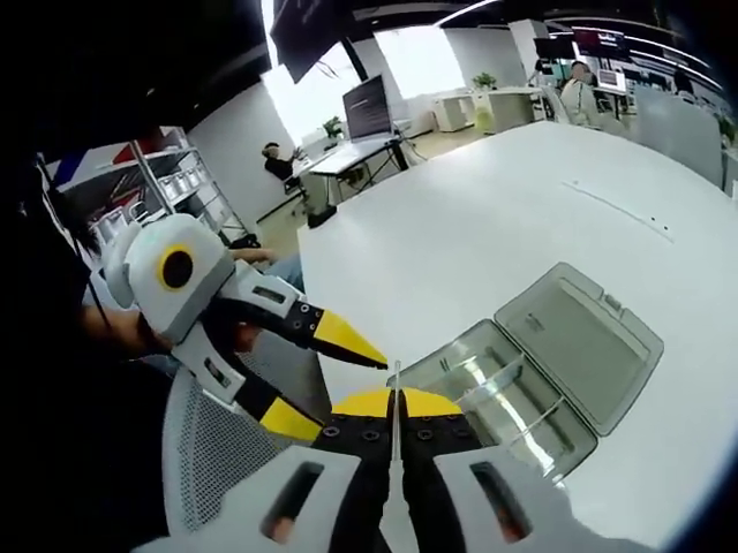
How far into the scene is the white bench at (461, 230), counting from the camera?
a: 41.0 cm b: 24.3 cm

a

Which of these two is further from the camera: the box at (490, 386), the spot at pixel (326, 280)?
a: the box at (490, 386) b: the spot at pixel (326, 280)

b

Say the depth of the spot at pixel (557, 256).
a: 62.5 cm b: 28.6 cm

b

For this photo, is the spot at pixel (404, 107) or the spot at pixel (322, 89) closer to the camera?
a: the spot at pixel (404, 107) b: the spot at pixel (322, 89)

b

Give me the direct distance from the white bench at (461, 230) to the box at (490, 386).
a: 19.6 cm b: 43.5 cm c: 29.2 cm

c

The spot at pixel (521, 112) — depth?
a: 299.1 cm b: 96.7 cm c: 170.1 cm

a

